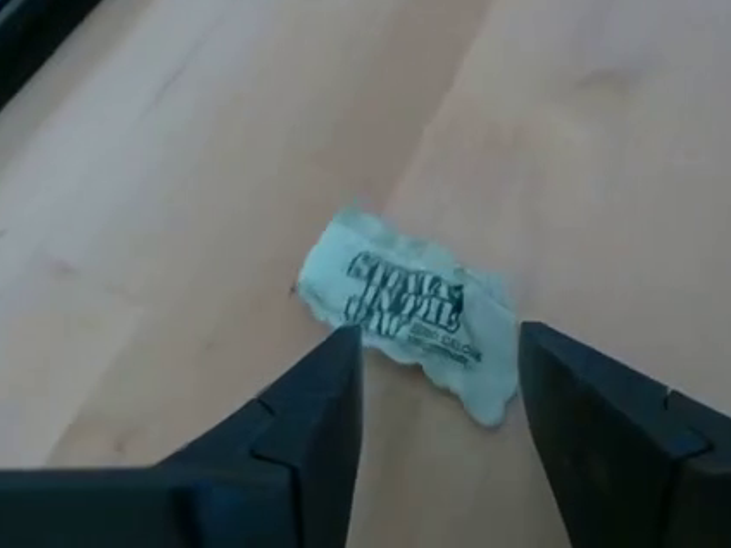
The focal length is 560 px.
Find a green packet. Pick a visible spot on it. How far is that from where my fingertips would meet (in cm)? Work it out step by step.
Where the fingertips would meet: pixel (437, 341), depth ≈ 11.0 cm
Green packet: pixel (383, 281), depth ≈ 12.3 cm
Ahead = object depth − fingertip depth = 12.3 − 11.0 = 1.3 cm
Right of the fingertips ≈ -1.1 cm
Down from the fingertips ≈ -1.1 cm
Straight-line distance = √(ahead² + right² + down²) = √(1.3² + (-1.1)² + (-1.1)²) = 2.0 cm
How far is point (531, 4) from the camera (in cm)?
16.2
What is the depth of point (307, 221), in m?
0.143
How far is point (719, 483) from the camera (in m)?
0.052
